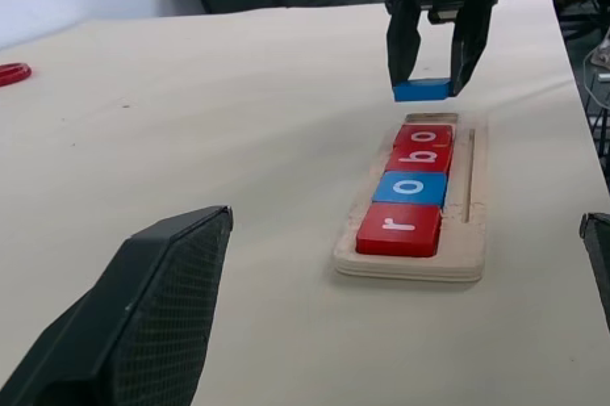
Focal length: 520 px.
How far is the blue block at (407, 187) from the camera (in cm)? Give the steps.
True size ≈ 3.1 cm
Opposite edges: (379, 185), (444, 190)
Apparent size = √((444 − 379)² + (190 − 185)²) = 65 px
Distance = focal length × true size ÷ apparent size = 520 × 3.1 ÷ 65 = 24.8 cm
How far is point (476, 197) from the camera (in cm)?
23.6
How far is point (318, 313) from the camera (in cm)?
19.7
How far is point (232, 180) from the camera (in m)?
0.299
